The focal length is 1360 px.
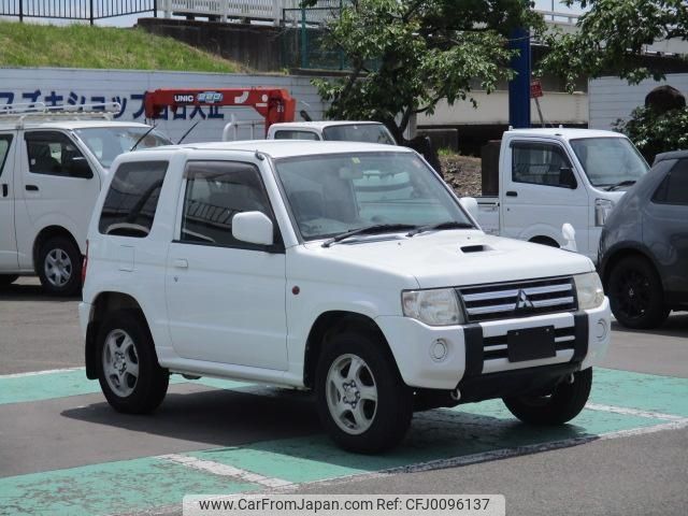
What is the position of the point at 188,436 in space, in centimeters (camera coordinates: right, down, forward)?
(-101, 116, 885)

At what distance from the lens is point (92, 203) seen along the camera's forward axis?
681 inches

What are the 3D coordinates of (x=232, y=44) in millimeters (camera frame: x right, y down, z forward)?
(-2830, -5427, 34656)

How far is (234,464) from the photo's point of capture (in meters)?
7.89

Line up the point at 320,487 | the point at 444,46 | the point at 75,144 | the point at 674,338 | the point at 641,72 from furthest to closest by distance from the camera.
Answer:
the point at 444,46, the point at 641,72, the point at 75,144, the point at 674,338, the point at 320,487

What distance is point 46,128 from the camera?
696 inches

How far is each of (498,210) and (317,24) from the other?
1577cm

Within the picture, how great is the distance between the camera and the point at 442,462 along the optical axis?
775cm

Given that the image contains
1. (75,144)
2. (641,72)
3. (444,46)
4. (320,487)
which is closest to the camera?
(320,487)

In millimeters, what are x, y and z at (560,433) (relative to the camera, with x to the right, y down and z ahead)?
(1367, 1109, 8602)

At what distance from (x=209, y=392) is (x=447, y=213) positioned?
276 cm

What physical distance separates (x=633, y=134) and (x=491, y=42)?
4.59 metres

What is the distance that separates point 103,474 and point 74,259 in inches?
393

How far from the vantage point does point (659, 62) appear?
41.0 metres

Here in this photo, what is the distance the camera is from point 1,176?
17969 millimetres

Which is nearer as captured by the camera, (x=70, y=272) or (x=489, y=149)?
(x=70, y=272)

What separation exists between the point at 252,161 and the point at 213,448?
186 cm

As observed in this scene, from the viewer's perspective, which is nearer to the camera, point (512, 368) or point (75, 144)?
point (512, 368)

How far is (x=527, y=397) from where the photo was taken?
884cm

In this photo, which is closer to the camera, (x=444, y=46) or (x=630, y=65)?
(x=630, y=65)

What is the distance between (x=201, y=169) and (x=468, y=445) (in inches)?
103

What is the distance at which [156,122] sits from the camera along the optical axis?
88.3 feet

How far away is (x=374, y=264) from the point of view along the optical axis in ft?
25.6
